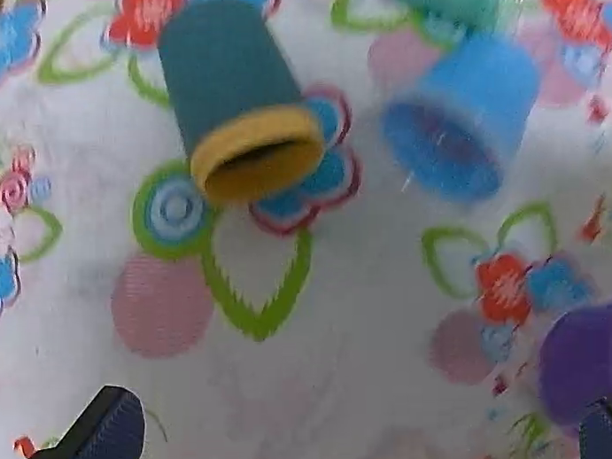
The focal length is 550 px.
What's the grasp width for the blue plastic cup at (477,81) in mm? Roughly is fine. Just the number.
57
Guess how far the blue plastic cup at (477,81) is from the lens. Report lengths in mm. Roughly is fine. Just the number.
244
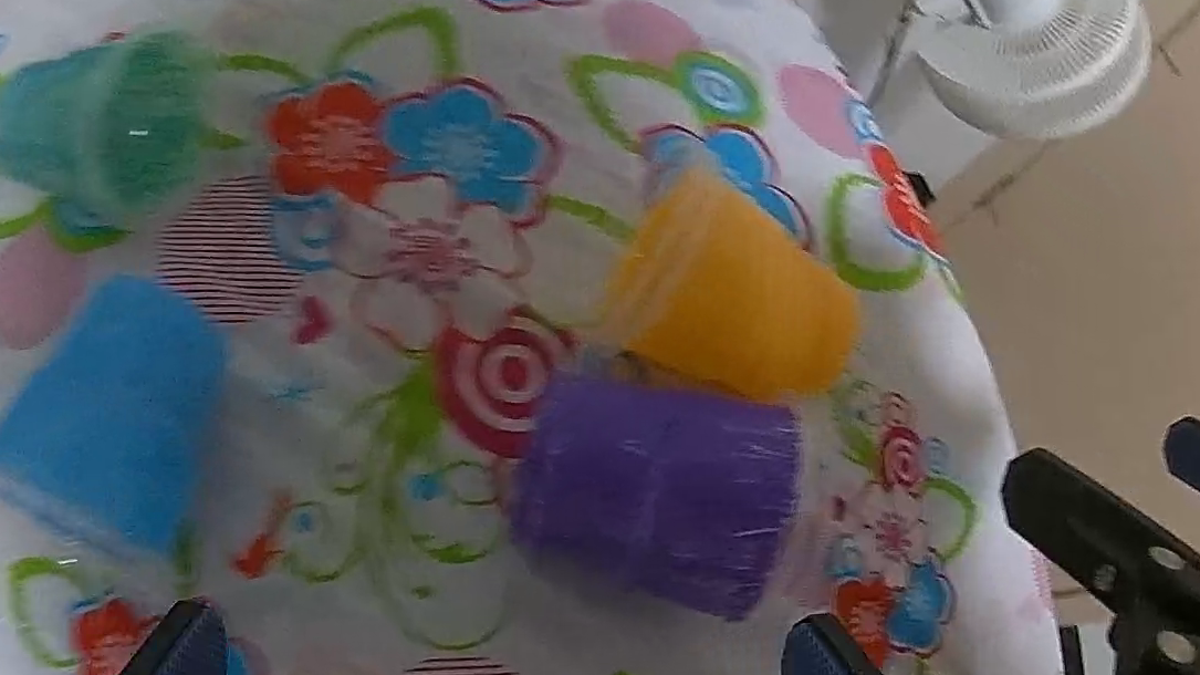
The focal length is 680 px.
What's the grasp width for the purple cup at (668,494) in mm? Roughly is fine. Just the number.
71
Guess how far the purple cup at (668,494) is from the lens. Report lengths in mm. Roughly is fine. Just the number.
170
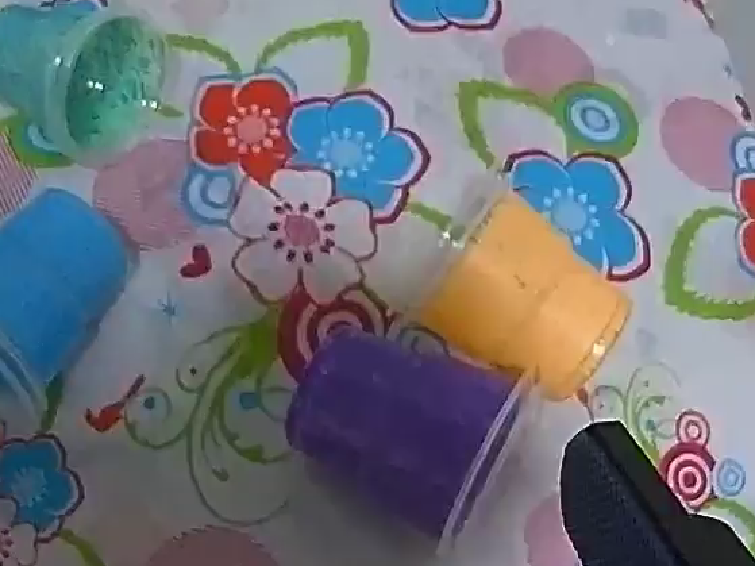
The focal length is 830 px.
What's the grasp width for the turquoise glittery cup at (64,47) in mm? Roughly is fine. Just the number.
65
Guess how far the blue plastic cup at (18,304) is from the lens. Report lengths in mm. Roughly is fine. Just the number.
306
